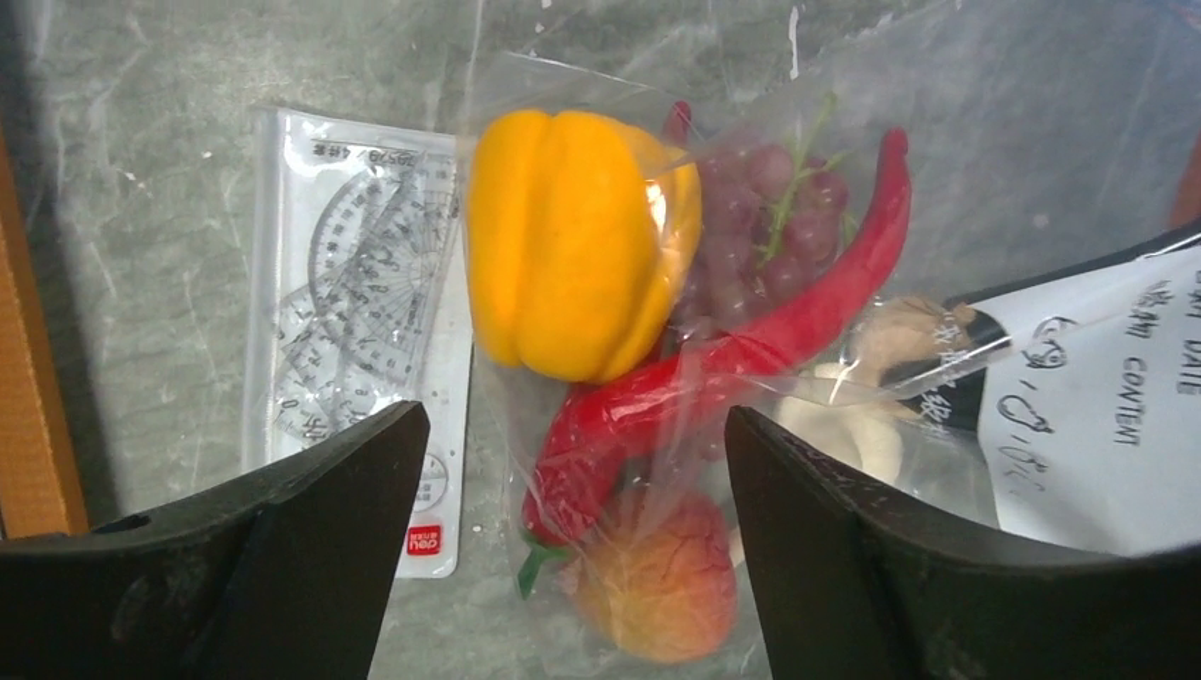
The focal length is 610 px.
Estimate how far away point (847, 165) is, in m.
0.258
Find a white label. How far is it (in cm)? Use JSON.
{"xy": [1089, 407], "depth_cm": 17.8}
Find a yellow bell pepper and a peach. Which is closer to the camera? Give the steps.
Yellow bell pepper: pixel (581, 216), depth: about 16.8 cm
Peach: pixel (647, 584), depth: about 20.3 cm
Comparison: 16.8 < 20.3
Closer to the camera: yellow bell pepper
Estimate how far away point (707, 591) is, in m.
0.205
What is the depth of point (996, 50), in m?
0.265
